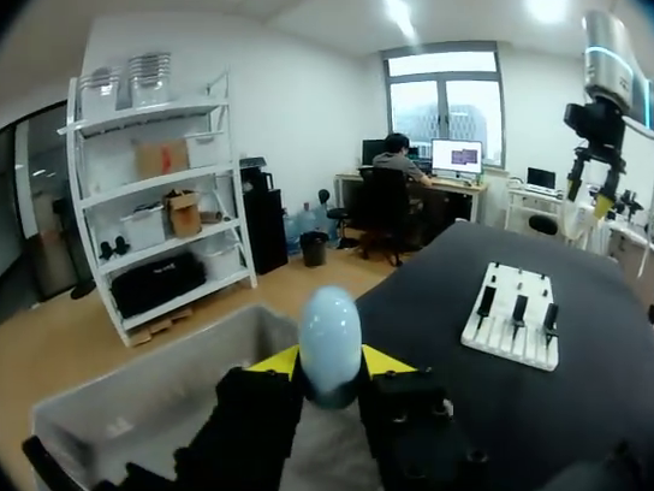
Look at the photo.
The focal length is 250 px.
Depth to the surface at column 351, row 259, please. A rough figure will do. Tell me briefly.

About 2.4 meters from the camera.

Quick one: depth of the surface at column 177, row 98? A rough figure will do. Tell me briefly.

1.3 meters.

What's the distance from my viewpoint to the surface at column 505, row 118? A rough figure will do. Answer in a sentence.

The surface at column 505, row 118 sits about 2.0 meters away.

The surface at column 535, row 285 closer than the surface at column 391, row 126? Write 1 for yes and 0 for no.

1

